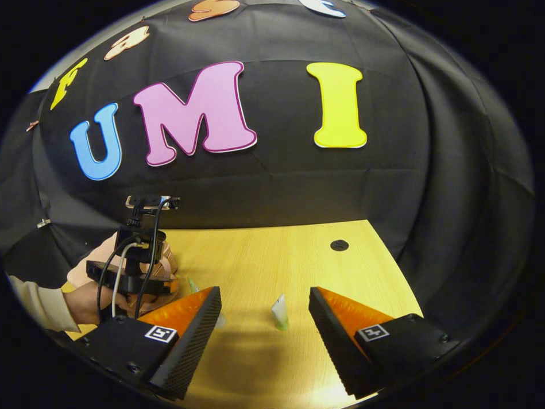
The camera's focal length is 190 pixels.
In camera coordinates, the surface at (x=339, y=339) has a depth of 6.8cm.
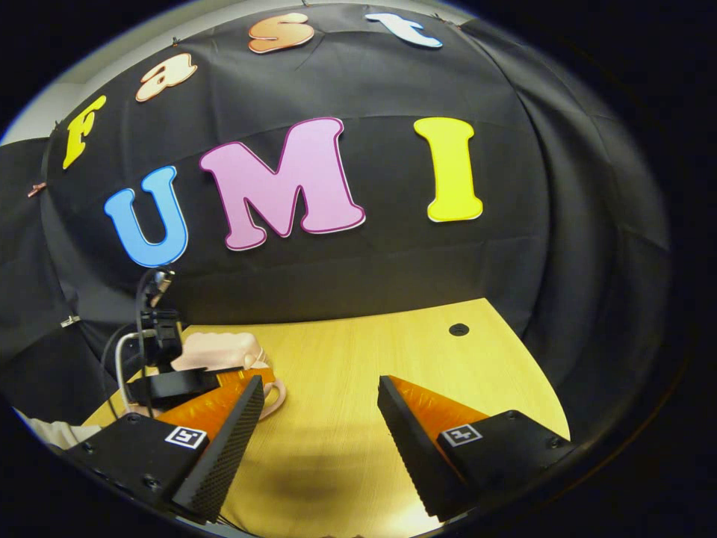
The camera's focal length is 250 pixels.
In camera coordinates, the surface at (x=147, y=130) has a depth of 36.4cm.
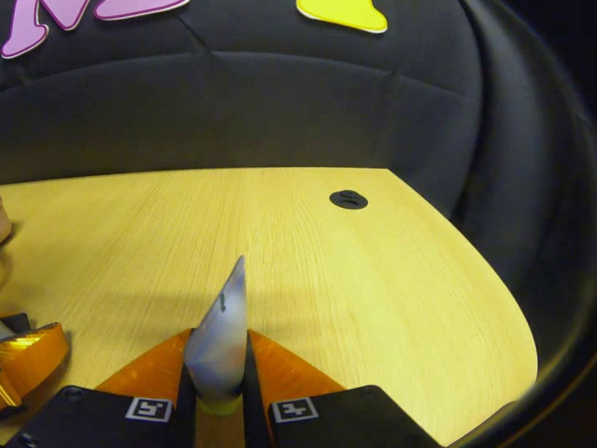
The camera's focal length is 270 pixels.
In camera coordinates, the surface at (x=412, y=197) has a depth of 42.1cm.
